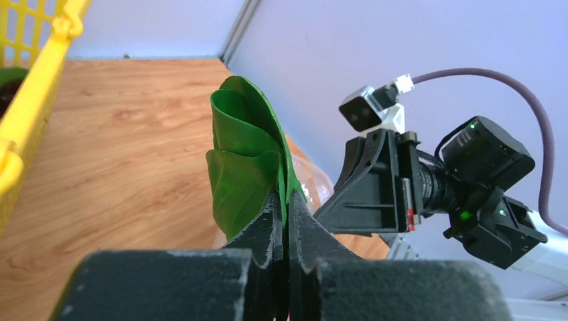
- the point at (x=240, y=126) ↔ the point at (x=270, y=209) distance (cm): 4.3
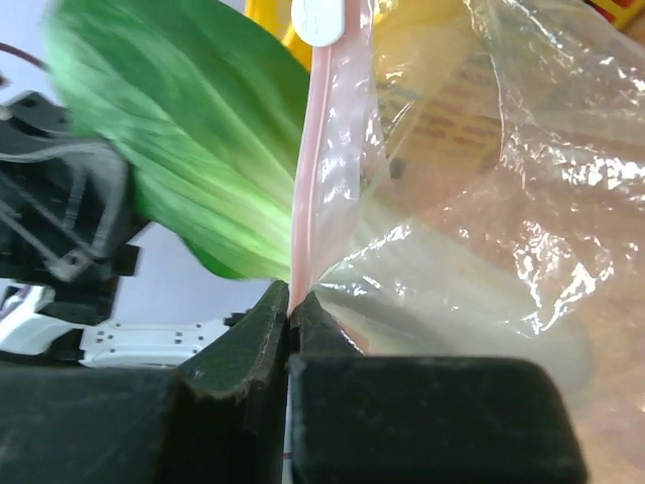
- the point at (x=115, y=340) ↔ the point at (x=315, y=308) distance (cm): 52.9
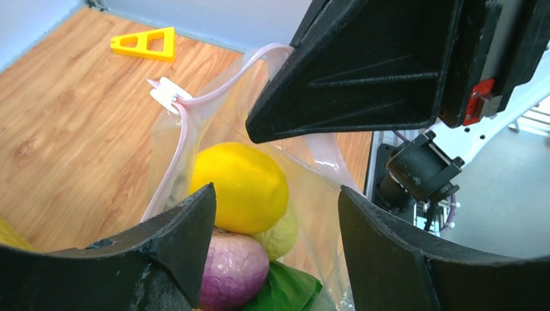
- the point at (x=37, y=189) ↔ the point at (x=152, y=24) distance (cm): 46.8
